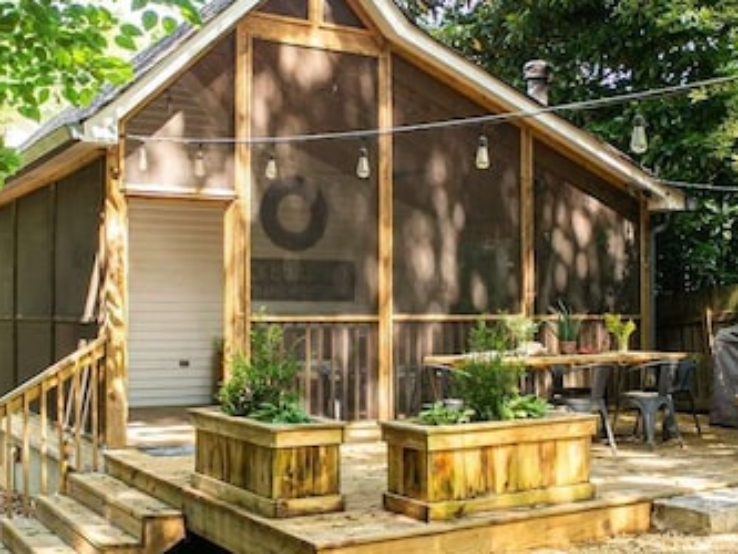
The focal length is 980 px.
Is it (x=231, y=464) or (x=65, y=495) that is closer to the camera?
(x=231, y=464)

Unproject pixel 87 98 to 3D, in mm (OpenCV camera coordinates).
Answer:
(-1661, -1053, 5850)

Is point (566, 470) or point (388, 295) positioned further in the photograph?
point (388, 295)

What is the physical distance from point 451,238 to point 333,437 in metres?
4.40

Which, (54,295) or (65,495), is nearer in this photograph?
(65,495)

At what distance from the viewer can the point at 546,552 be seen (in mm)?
5584

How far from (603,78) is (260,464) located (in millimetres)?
11395

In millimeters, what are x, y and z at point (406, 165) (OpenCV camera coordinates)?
(370, -1091, 9632)

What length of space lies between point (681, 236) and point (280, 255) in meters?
7.20

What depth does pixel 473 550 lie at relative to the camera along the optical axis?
213 inches

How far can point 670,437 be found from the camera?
9073 mm

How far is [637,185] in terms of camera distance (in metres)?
10.7

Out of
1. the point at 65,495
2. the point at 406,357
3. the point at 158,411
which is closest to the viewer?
the point at 65,495

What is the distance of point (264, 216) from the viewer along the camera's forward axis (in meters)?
8.77

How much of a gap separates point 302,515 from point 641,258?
260 inches

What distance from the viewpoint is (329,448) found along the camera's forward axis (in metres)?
5.75

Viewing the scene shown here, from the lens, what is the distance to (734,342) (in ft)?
31.7

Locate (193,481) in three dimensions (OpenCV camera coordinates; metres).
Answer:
(-1.17, 1.37, 6.55)

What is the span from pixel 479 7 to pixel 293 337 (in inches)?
380

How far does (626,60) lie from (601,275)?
5.25 metres

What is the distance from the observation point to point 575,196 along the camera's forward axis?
34.8 ft

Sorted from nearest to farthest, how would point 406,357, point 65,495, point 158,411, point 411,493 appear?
point 411,493
point 65,495
point 406,357
point 158,411

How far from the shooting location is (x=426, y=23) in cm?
1841
